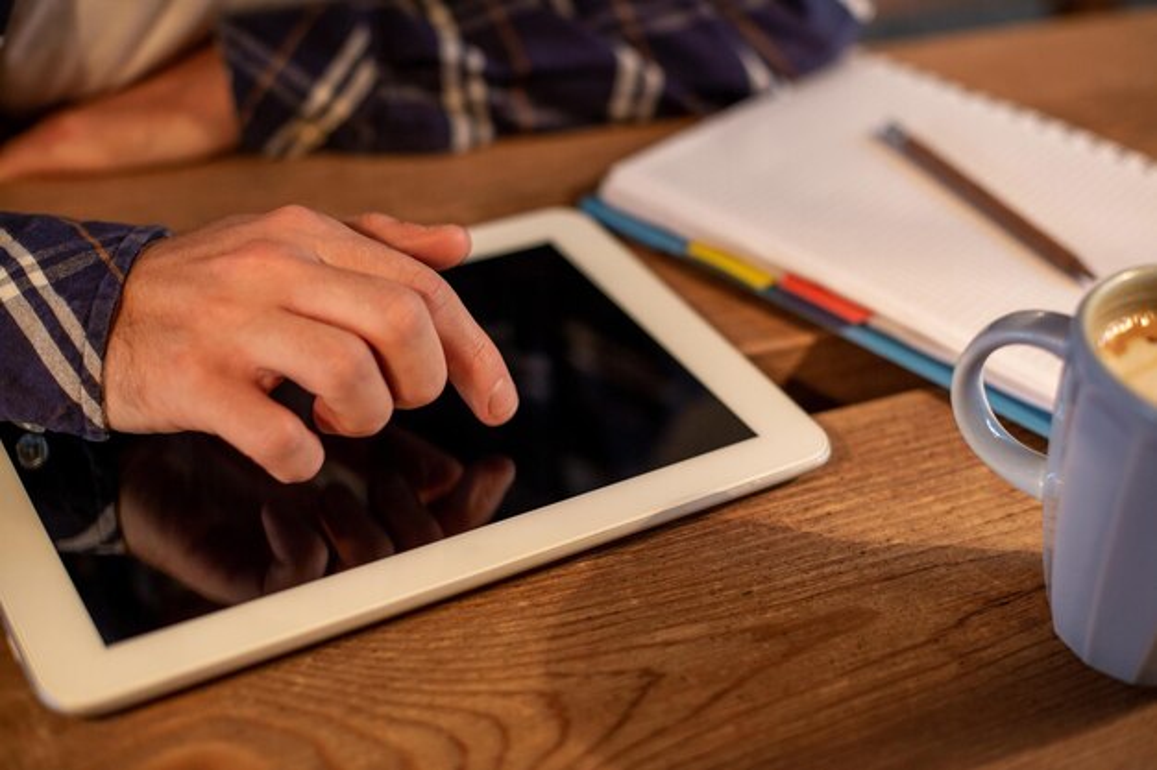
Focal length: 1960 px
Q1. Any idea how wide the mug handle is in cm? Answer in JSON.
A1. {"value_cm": 3.4}

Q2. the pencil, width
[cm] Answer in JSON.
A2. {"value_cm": 0.8}

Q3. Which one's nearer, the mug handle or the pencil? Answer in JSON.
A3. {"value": "mug handle"}

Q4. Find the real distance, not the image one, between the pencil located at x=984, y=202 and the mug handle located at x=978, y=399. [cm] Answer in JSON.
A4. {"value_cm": 19.5}

